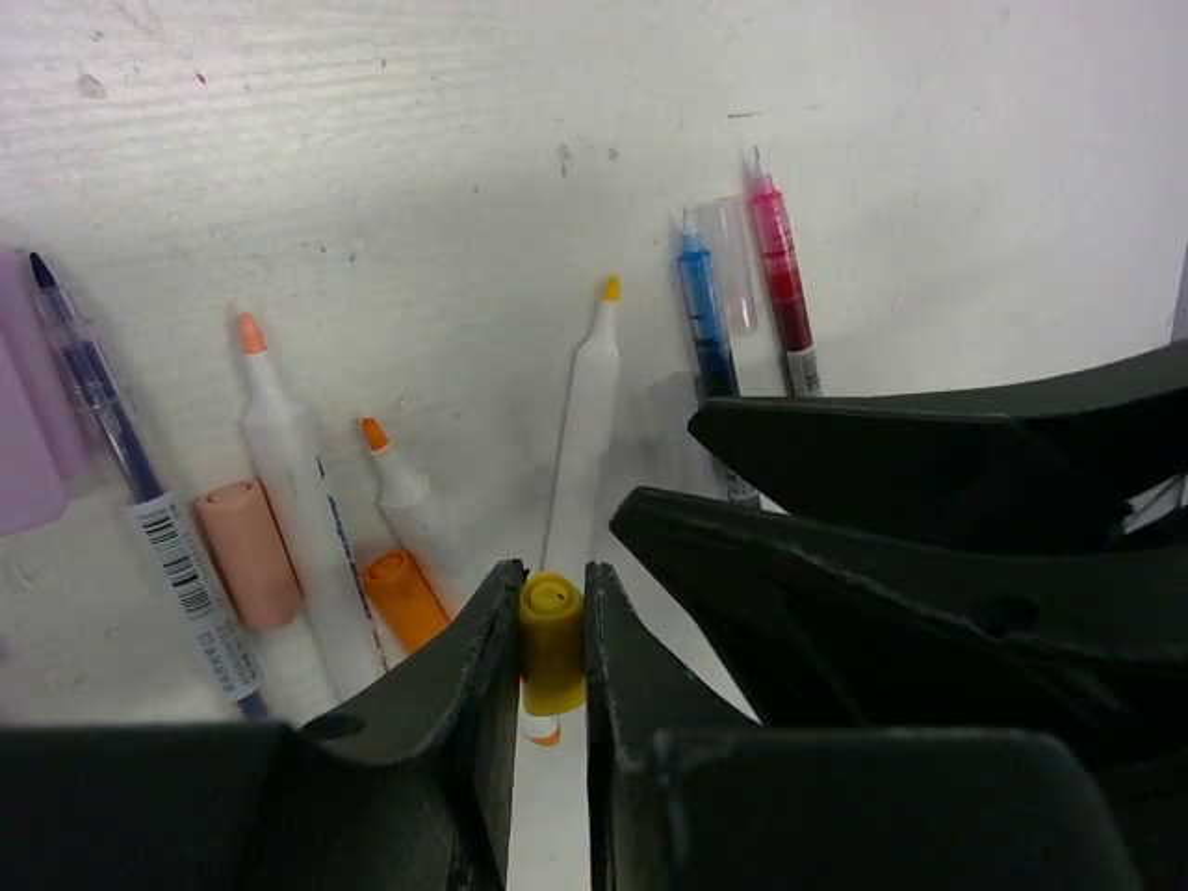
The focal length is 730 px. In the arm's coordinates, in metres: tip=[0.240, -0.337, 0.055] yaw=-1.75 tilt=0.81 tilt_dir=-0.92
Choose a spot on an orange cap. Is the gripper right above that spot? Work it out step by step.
Orange cap: pixel (398, 589)
Going straight down, the gripper lands at: (465, 506)
Gap right in the picture ~ -0.022 m
Gap up in the picture ~ -0.014 m
Picture right, in the arm's axes = (cos(yaw), sin(yaw)) = (cos(-1.75), sin(-1.75)) = (-0.178, -0.984)
Picture up, in the arm's axes = (-sin(yaw), cos(yaw)) = (0.984, -0.178)
Move = gap right * picture right + gap up * picture up = -0.022 * (-0.178, -0.984) + (-0.014) * (0.984, -0.178) = (-0.010, 0.024) m
New position = tip + move = (0.240, -0.337) + (-0.010, 0.024) = (0.230, -0.313) m
Length of the move = sqrt((-0.010)**2 + 0.024**2) = 0.026 m
Lined up (within 0.02 m)? 0.026 >= 0.02, so no
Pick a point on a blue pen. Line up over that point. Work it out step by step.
Blue pen: pixel (162, 528)
Going straight down, the gripper lands at: (465, 506)
Gap right in the picture ~ -0.067 m
Gap up in the picture ~ 0.012 m (measured in the arm's xy plane; from this camera angle, the point appears below the landing spot)
Picture right, in the arm's axes = (cos(yaw), sin(yaw)) = (cos(-1.75), sin(-1.75)) = (-0.178, -0.984)
Picture up, in the arm's axes = (-sin(yaw), cos(yaw)) = (0.984, -0.178)
Move = gap right * picture right + gap up * picture up = -0.067 * (-0.178, -0.984) + 0.012 * (0.984, -0.178) = (0.024, 0.064) m
New position = tip + move = (0.240, -0.337) + (0.024, 0.064) = (0.264, -0.273) m
Length of the move = sqrt(0.024**2 + 0.064**2) = 0.068 m
Already lined up (within 0.02 m)? 0.068 >= 0.02, so no
